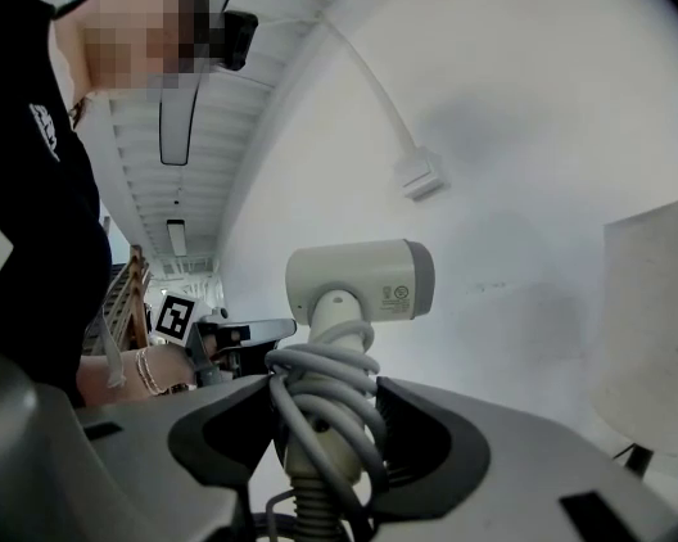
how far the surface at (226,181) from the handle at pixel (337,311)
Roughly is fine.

Around 2.29 m.

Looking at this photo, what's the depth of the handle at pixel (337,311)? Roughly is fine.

Around 0.11 m.

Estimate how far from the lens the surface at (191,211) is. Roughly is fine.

Around 2.04 m.

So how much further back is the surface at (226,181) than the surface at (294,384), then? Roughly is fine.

Around 1.71 m.

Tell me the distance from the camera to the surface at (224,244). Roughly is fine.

Around 2.33 m.

